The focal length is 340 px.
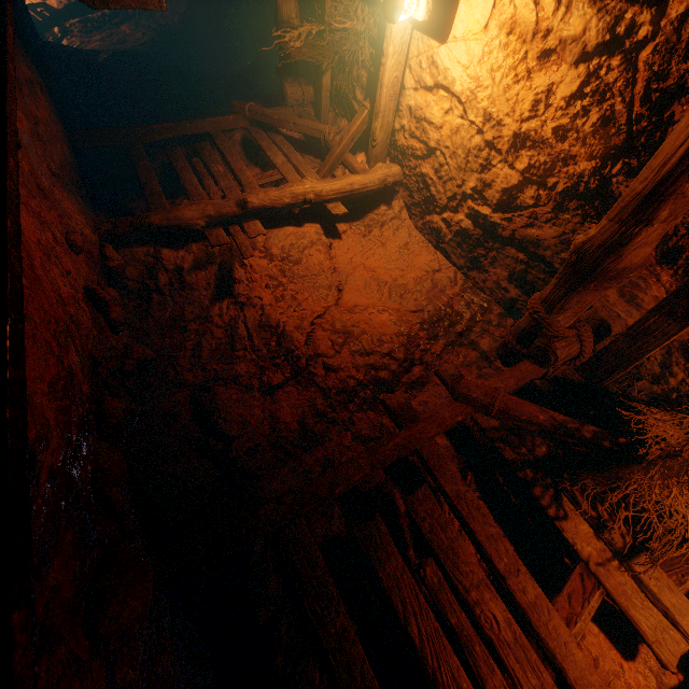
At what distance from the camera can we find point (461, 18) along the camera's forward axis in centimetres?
381

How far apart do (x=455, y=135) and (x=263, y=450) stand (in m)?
4.41

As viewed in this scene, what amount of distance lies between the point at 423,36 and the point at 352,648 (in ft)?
20.5

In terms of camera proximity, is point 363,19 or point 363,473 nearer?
point 363,473

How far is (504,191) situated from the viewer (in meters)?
3.94

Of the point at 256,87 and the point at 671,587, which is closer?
the point at 671,587

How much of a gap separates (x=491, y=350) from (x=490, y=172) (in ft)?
6.97

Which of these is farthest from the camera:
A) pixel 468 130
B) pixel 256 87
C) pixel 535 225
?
pixel 256 87

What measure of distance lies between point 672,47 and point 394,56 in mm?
3060

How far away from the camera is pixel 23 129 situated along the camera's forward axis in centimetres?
312

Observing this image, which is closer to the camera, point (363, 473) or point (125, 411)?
point (125, 411)

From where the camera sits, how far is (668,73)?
243 cm

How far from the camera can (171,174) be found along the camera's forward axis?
6.38 m

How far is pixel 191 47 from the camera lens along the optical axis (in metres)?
9.26

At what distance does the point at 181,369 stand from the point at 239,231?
1962 mm

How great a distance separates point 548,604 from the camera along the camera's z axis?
250 cm

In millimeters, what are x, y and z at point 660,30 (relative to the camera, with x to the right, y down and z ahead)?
(2211, -2196, 2410)

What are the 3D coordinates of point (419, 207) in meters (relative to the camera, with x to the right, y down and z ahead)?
(1.19, -2.19, 5.49)

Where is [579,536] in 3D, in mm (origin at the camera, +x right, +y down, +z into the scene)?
(1907, 1558, 2793)

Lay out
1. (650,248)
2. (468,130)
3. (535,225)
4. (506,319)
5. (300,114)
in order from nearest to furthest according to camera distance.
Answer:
(650,248)
(535,225)
(468,130)
(506,319)
(300,114)

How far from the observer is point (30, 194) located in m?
2.81

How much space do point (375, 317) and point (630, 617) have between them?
3.49m

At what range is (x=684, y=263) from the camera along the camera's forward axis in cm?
289
